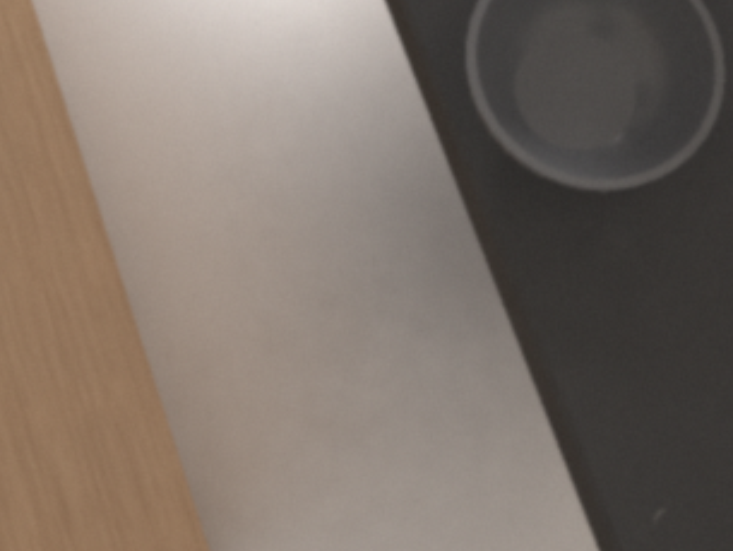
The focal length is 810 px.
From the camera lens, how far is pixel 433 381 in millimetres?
919

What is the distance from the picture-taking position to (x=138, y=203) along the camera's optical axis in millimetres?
944

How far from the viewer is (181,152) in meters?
0.95

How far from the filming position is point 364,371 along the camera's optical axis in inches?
36.25

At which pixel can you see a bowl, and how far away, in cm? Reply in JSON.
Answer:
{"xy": [594, 63], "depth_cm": 26.8}

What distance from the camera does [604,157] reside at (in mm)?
261

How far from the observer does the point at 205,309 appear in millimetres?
929

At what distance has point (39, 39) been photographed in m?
0.94

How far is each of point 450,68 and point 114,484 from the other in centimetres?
52.0

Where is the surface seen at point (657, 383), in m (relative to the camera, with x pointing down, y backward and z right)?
(0.035, -0.258, 0.095)

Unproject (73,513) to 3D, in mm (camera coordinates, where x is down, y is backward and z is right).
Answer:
(157, -580, -192)

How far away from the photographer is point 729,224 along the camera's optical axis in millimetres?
265
